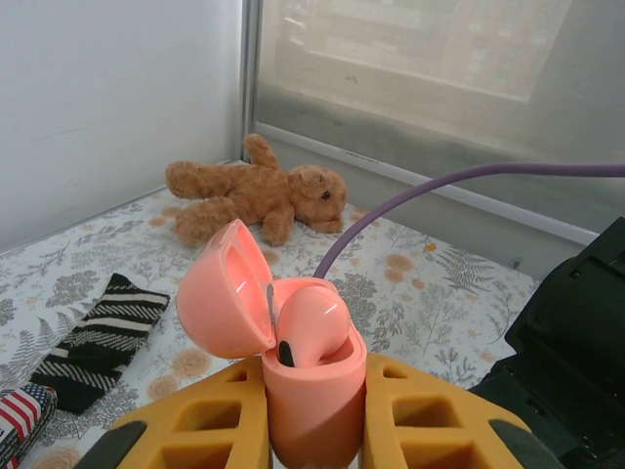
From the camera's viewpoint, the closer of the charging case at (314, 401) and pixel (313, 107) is the charging case at (314, 401).
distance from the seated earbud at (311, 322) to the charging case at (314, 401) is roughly 0.6in
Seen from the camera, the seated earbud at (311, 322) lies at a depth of 3.0in.
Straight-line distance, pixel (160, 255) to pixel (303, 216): 9.7in.
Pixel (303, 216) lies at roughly 26.9in from the camera.
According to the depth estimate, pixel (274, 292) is 3.8in from the camera.
